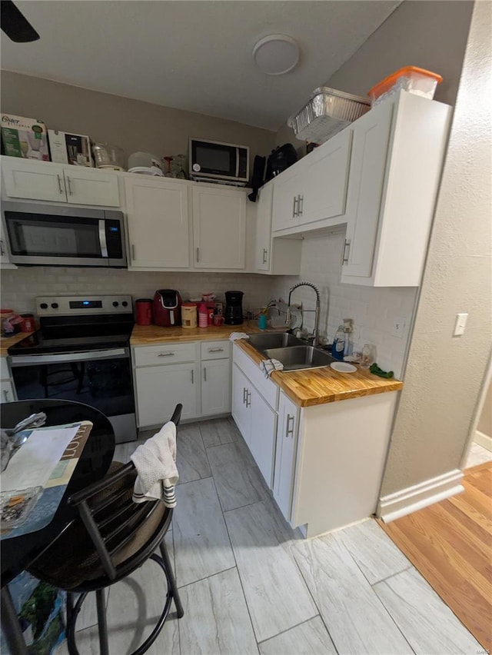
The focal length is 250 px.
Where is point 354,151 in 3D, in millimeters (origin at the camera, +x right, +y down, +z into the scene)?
(539, -880, 1261)

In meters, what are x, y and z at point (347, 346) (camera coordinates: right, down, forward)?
(0.70, 0.13, 1.73)

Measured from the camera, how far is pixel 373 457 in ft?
4.78

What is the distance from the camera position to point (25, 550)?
62 centimetres

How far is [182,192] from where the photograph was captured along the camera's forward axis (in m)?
2.15

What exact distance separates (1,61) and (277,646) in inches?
148

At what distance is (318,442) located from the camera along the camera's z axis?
1.30 m

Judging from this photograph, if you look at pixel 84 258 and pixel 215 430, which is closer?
pixel 84 258

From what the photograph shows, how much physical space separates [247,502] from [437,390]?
1.37 m

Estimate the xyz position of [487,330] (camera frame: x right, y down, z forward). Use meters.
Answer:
(1.43, 0.02, 1.50)

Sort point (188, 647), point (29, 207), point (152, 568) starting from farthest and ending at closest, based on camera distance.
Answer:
point (29, 207), point (152, 568), point (188, 647)

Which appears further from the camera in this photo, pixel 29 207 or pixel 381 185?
pixel 29 207

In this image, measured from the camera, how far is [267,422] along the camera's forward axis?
5.24 feet

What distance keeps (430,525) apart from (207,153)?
310 centimetres

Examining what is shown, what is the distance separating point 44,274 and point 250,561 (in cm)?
257

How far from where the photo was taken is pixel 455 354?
146cm

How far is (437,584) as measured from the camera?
4.11 feet

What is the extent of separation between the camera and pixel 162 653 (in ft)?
3.29

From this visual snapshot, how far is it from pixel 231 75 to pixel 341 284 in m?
1.68

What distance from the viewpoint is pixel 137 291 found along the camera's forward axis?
8.04 ft

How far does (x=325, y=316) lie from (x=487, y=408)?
171 cm

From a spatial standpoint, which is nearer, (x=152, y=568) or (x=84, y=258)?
(x=152, y=568)

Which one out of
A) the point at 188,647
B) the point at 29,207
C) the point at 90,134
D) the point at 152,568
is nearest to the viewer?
the point at 188,647
